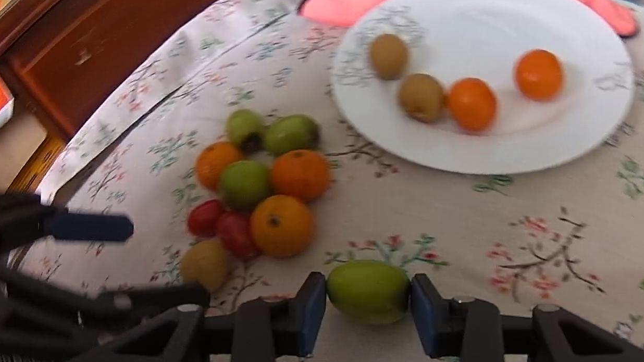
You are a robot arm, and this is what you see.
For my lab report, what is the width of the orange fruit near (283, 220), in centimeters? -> 3.2 cm
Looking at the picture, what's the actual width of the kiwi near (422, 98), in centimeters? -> 2.7 cm
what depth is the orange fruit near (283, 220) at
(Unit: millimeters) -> 184 mm
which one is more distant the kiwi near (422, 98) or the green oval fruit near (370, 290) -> The kiwi
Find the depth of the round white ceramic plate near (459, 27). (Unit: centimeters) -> 27.2 cm
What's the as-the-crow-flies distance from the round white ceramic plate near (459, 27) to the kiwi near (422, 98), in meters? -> 0.103 m
